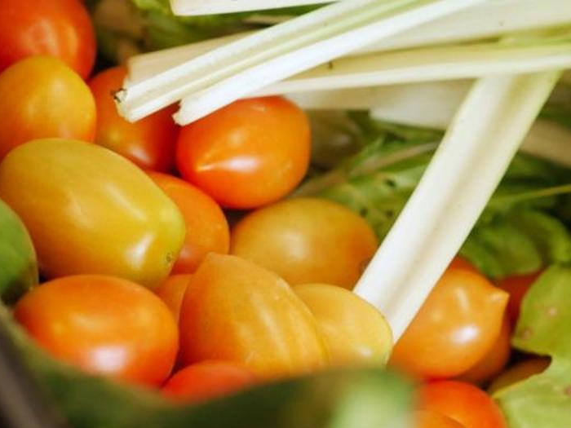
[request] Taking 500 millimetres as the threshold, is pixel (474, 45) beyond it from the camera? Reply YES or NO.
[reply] YES
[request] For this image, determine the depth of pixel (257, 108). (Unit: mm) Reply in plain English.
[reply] The camera sees pixel (257, 108) at a depth of 703 millimetres.
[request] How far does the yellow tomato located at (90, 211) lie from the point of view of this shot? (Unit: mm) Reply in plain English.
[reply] Along the camera's viewing axis, the yellow tomato located at (90, 211) is 628 millimetres out.
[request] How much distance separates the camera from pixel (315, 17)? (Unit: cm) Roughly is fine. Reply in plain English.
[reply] The distance between the lens and pixel (315, 17) is 70 centimetres.
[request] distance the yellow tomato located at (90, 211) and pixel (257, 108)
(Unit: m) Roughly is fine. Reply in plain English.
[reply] Taking depth into account, the yellow tomato located at (90, 211) and pixel (257, 108) are 0.09 metres apart.
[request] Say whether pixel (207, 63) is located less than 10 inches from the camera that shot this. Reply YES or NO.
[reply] NO
